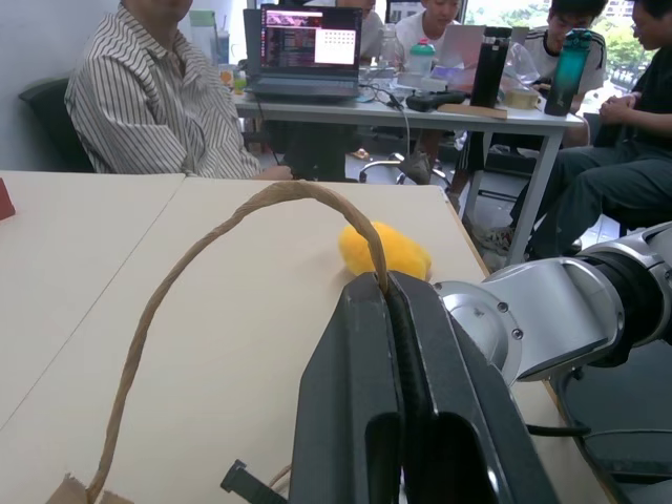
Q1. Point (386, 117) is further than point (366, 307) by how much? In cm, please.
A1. It's 101.8 cm deeper.

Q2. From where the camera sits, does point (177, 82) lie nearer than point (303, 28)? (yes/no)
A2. yes

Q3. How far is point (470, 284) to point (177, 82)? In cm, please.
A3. Around 89.7 cm, point to point.

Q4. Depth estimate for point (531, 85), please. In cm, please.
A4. Point (531, 85) sits about 124.0 cm away.

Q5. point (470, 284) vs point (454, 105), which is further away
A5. Point (454, 105) is deeper.

